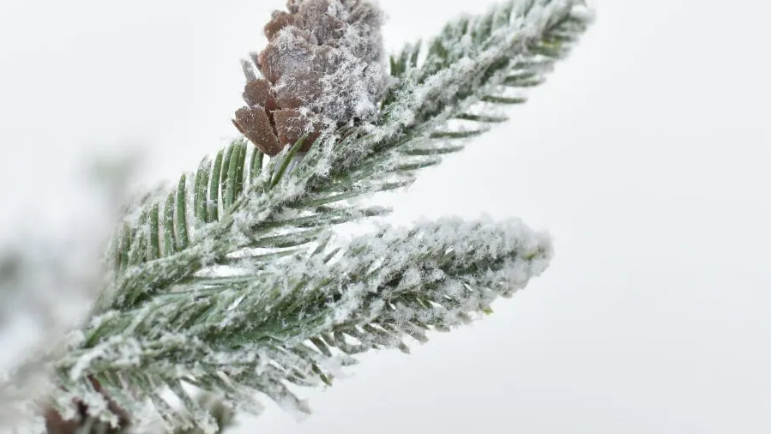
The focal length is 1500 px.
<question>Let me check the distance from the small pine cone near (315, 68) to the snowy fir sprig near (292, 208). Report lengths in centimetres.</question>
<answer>Around 2.4 centimetres.</answer>
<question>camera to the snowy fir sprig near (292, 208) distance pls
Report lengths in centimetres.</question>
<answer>Around 24.0 centimetres.</answer>
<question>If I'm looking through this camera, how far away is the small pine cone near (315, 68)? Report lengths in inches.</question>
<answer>Approximately 9.7 inches.</answer>
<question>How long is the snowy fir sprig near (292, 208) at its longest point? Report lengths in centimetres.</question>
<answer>That's around 9.5 centimetres.</answer>
